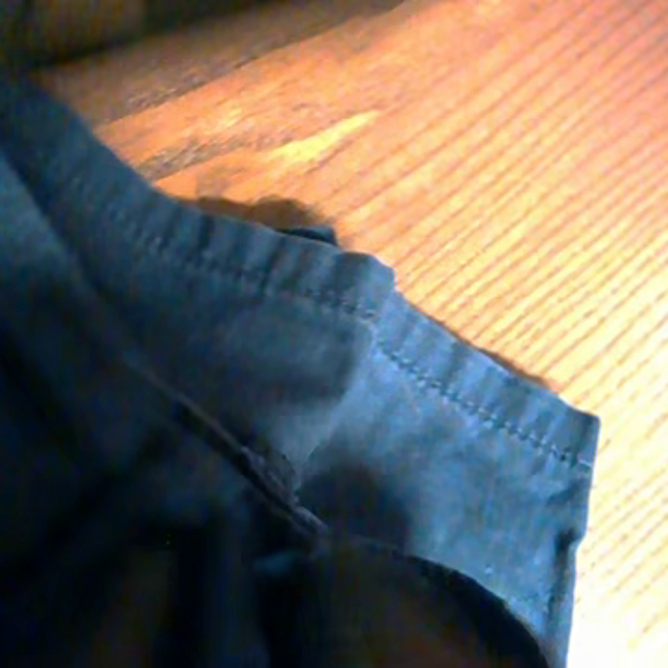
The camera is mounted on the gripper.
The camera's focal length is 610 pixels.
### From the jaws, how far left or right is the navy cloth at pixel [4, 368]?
1.9 in to the left

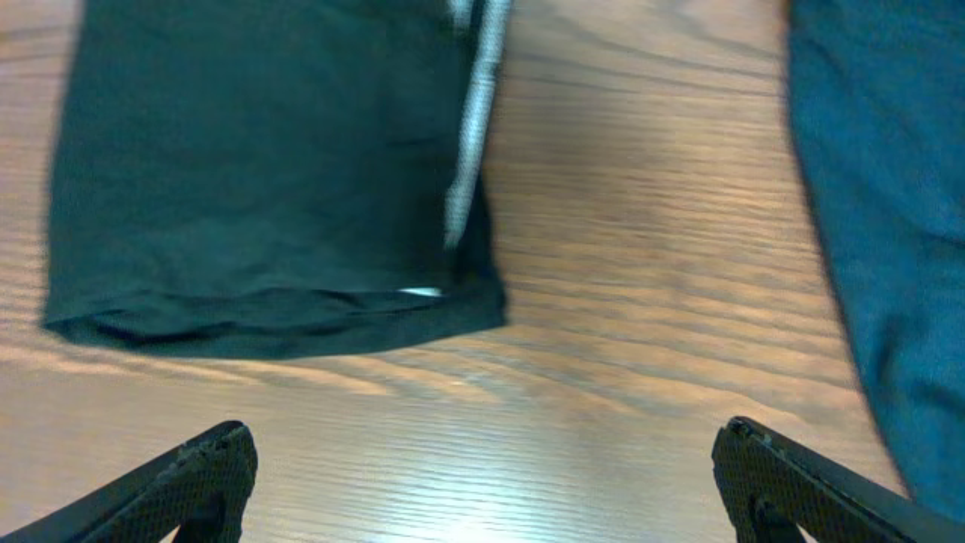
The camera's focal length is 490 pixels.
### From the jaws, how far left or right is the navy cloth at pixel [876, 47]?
9.4 in to the right

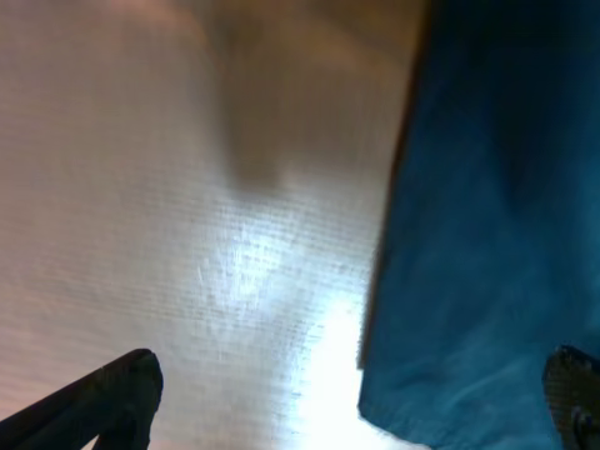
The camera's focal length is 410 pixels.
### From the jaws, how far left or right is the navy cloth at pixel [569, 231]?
3.5 in to the right

